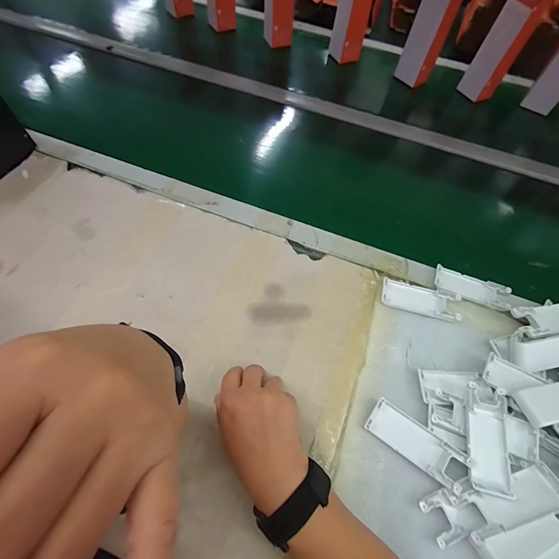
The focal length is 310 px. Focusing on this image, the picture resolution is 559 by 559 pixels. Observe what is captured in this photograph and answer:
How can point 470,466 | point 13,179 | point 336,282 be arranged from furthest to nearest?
1. point 13,179
2. point 336,282
3. point 470,466

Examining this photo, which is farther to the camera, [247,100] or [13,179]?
[247,100]

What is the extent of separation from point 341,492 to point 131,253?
16.03 inches

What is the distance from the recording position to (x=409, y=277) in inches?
17.82

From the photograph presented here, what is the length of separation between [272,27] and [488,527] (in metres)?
0.963

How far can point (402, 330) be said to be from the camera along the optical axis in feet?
1.358

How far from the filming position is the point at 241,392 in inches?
11.83

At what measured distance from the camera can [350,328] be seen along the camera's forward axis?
0.412 metres

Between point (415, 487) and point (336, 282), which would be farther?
point (336, 282)

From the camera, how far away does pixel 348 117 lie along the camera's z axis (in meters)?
0.662

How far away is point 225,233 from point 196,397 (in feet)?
0.795

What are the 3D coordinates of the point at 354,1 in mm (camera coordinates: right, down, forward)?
(158, -582, 648)

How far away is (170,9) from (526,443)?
45.36 inches

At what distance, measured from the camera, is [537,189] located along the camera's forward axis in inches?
33.41

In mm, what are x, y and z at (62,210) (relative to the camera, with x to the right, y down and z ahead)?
(-336, -106, 478)

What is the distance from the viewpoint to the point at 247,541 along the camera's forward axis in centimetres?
29.8

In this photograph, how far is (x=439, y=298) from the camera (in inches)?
16.71

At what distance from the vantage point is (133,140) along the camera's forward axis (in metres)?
0.864

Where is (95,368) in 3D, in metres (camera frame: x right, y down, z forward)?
(-0.061, 0.030, 0.103)

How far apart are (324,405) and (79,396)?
310 mm

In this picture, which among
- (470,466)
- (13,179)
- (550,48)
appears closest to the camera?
(470,466)

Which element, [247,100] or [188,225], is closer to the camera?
[188,225]

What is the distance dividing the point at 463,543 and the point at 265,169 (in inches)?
40.40
